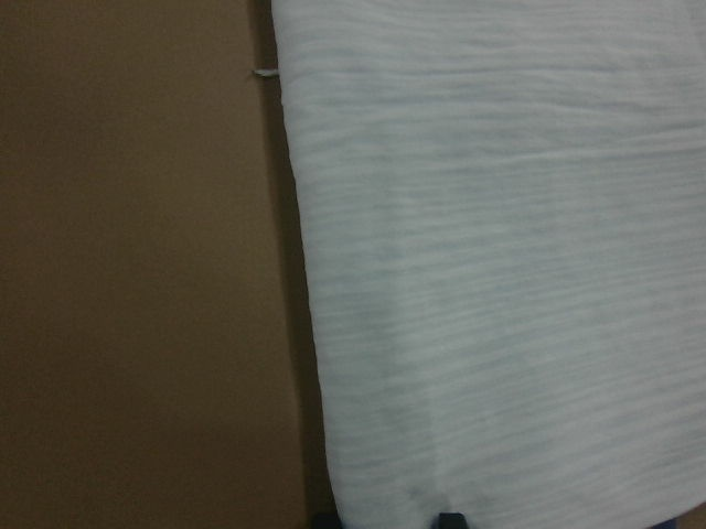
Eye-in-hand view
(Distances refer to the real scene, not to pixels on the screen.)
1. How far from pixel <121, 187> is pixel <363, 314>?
8.0 centimeters
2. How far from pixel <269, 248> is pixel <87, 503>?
8.5 centimeters
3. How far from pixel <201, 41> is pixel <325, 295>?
8.8 centimeters
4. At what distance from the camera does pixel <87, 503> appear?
13.7 centimeters
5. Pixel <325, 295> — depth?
15.5 centimeters
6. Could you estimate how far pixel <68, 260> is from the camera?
14.3 centimeters
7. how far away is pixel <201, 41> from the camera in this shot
15.9 centimeters
